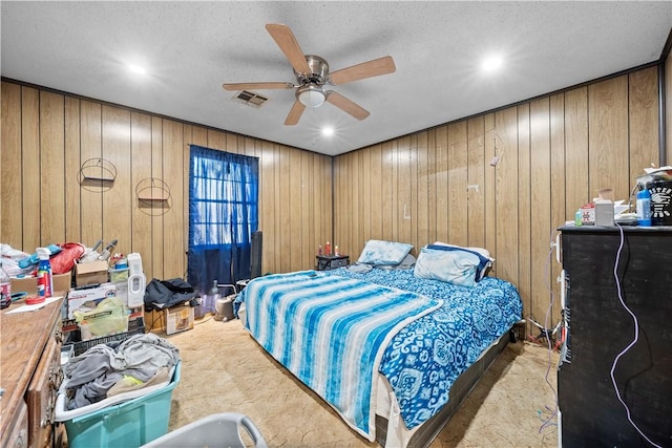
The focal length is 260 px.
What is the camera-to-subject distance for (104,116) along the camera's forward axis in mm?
2801

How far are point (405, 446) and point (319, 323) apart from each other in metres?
0.80

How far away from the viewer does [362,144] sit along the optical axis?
429 cm

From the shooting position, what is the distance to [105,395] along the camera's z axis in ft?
4.25

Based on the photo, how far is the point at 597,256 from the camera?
1208mm

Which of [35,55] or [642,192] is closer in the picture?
[642,192]

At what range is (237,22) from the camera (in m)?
1.71

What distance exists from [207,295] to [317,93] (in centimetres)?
288

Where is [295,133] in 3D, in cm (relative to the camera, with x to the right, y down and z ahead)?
(-58, -129, 375)

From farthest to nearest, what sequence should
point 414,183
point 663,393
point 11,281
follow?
point 414,183 → point 11,281 → point 663,393

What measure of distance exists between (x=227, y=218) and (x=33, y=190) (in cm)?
180

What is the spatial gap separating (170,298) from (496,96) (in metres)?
4.11

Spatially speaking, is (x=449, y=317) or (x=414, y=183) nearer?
(x=449, y=317)

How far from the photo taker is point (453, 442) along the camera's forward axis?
153 cm

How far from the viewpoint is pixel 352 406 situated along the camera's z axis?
61.2 inches

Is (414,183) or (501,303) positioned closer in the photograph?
(501,303)

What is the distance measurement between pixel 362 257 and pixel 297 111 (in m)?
2.28

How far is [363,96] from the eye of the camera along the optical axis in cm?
266

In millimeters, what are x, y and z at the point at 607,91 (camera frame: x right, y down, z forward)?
(2417, -1178, 2334)

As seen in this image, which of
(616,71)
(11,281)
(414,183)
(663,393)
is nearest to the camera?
(663,393)

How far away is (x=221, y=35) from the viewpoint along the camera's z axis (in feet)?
5.99

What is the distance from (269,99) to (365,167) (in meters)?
2.11

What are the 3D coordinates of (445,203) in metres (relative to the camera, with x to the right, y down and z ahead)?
(1.44, -0.27, 3.43)
